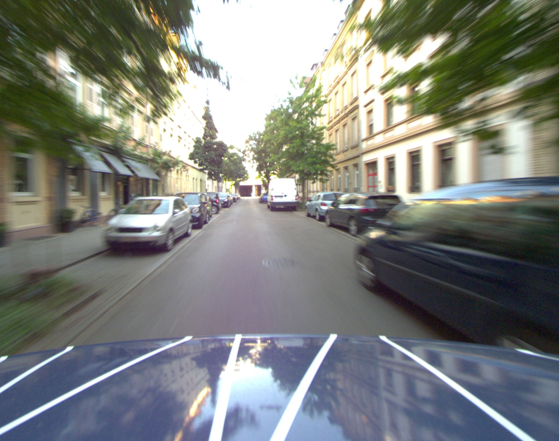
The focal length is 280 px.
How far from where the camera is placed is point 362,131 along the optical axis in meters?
20.7

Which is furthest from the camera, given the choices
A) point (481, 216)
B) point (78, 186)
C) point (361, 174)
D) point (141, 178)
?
point (361, 174)

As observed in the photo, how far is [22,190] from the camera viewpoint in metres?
7.79

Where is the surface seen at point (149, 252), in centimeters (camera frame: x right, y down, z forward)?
(-311, 77, 633)

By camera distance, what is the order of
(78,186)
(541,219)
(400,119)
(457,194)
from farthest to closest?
1. (400,119)
2. (457,194)
3. (78,186)
4. (541,219)

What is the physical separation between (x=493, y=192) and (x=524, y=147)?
1.99m

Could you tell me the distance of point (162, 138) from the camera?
19870 mm

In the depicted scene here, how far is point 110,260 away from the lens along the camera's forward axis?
6.55m

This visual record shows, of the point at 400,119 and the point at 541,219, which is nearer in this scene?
the point at 541,219

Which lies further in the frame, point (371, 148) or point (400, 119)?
point (371, 148)

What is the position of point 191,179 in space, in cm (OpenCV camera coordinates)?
(-1053, -481, 3144)

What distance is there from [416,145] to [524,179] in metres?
5.77

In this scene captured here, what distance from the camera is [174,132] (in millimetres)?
24058

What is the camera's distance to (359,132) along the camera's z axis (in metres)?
21.2

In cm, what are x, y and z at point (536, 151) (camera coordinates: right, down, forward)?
(718, -203, 906)

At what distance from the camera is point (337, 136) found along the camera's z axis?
2664 cm

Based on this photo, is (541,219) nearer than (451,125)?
Yes

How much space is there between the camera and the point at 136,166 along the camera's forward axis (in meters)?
15.0

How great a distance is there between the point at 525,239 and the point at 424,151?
1309 cm

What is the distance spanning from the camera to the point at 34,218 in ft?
25.7

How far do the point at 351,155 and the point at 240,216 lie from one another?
1056cm

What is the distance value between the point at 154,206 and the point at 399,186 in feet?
43.7

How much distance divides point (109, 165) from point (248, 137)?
42332mm
